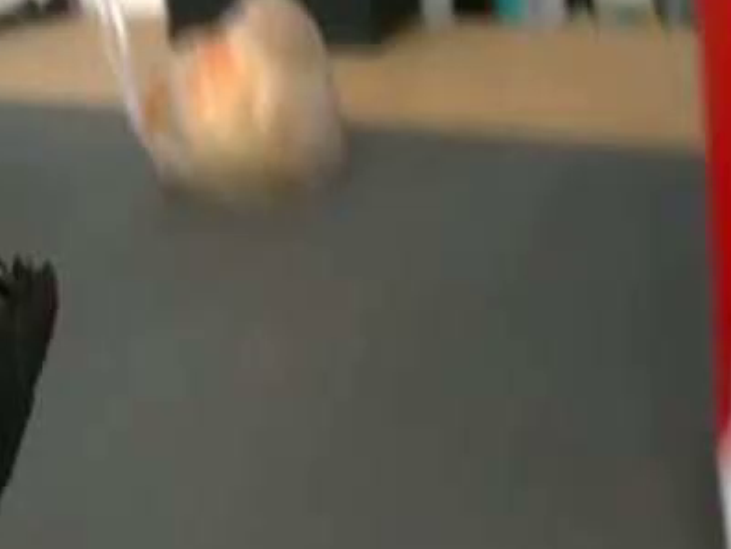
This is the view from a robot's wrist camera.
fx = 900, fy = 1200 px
Question: For this image, is the camera closer to the spot at column 352, row 476 or not, when compared with the spot at column 185, row 275?
(1) Yes (2) No
Answer: (1) Yes

Question: Does the gap between the lens and the spot at column 433, row 72 exceed 0.9 m?
(1) Yes (2) No
Answer: (2) No

Question: Measure the straight-line distance from the spot at column 185, row 426 to the spot at column 418, row 177.
(1) 0.114 m (2) 0.217 m
Answer: (2) 0.217 m

Question: dist the spot at column 65, row 227 to the spot at column 433, row 72?
(1) 0.958 m (2) 0.167 m (3) 0.298 m (4) 0.534 m
Answer: (3) 0.298 m

Question: Who's closer to the camera, the spot at column 663, row 271 or the spot at column 418, row 177?
(1) the spot at column 418, row 177 (2) the spot at column 663, row 271
Answer: (2) the spot at column 663, row 271

Question: From the spot at column 185, row 275, how far is the spot at column 352, row 476?
(1) 0.163 m (2) 0.312 m
Answer: (1) 0.163 m

Question: Depth-wise, the spot at column 65, row 227 or the spot at column 185, row 426: which comes first?
(1) the spot at column 185, row 426 (2) the spot at column 65, row 227
Answer: (1) the spot at column 185, row 426

